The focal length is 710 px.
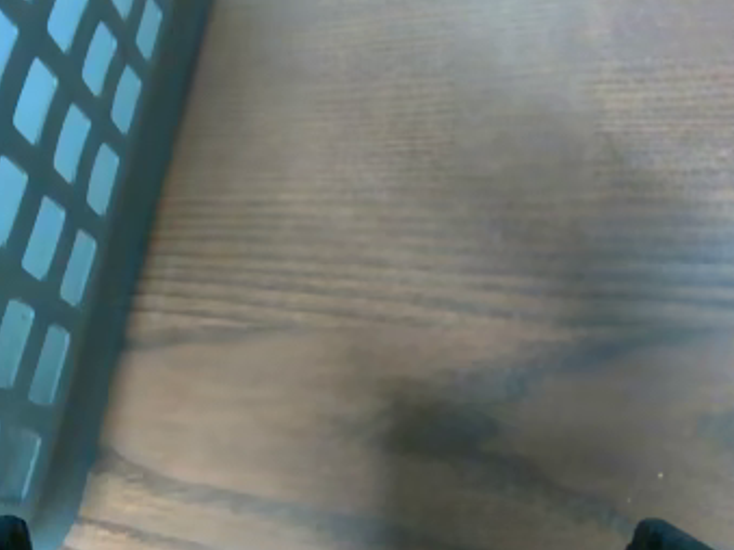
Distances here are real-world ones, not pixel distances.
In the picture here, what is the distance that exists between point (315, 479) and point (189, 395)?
0.194 ft

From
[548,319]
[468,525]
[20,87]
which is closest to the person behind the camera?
[20,87]

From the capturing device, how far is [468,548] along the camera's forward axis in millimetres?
215

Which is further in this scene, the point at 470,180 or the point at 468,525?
the point at 470,180

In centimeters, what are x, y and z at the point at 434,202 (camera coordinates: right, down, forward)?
(2.5, -2.7, 26.9)

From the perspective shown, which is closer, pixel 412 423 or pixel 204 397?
pixel 412 423

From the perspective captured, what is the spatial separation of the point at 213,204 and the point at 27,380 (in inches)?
4.45

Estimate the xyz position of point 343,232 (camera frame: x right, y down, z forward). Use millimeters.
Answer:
(-10, -16, 272)

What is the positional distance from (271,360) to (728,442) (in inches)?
5.90

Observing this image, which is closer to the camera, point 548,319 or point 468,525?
point 468,525

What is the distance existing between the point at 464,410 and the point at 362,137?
0.393 ft

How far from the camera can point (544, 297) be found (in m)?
0.244

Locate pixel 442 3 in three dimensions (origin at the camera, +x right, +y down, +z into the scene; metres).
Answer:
(0.032, -0.116, 0.310)

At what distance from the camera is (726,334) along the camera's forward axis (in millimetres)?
226

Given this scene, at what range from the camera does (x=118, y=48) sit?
9.77 inches

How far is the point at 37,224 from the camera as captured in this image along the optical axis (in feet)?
0.674

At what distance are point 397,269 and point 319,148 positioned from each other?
0.218 feet

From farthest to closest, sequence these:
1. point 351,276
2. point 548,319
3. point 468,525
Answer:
point 351,276, point 548,319, point 468,525

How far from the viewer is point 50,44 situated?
209 mm

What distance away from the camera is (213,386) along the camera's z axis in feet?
0.842

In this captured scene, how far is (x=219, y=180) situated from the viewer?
29.6 cm

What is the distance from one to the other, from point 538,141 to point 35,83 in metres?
0.174

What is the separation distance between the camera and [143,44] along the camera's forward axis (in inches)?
10.60
